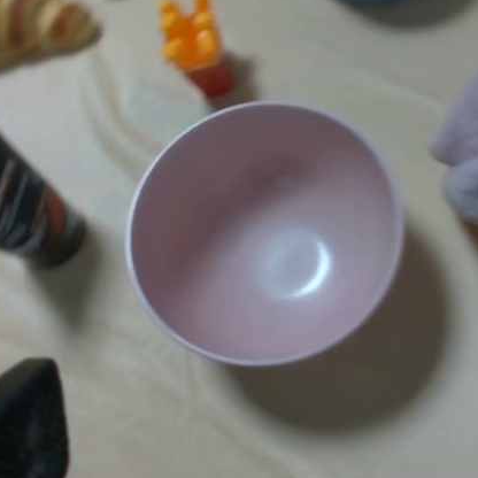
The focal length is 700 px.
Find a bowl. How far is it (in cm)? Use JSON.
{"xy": [264, 240], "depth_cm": 43.6}
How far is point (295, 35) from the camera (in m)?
0.490
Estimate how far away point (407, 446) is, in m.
0.387
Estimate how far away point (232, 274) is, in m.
0.429
